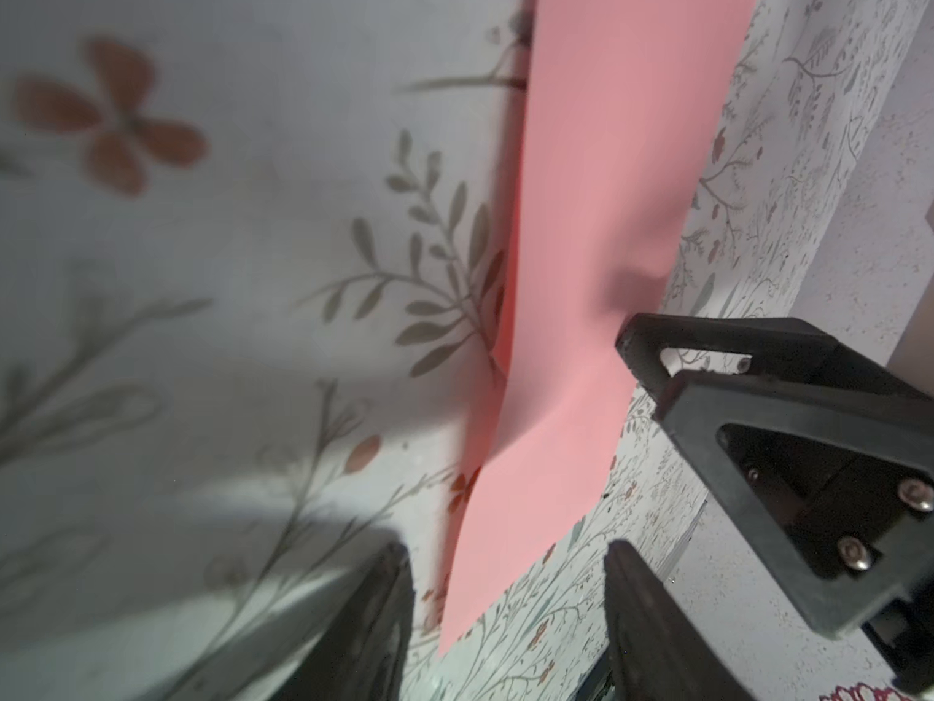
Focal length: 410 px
How deep is the paper @ x=609, y=155 relative to the fingertips, in the gripper's pointing direction? Answer: 1.7 inches in the pointing direction.
Please report the left/right offset of the paper @ x=609, y=155 from the gripper. Answer: Something like 1.0 inches to the right.
